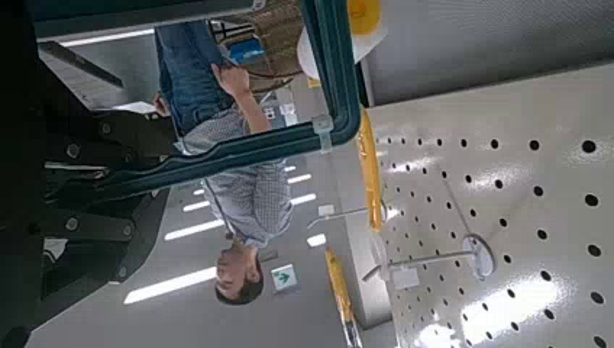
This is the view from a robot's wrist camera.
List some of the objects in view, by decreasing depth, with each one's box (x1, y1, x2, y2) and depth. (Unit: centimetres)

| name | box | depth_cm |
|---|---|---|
| green exit sign | [271, 264, 298, 291] | 332.0 |
| brown wicker basket | [219, 0, 303, 93] | 182.7 |

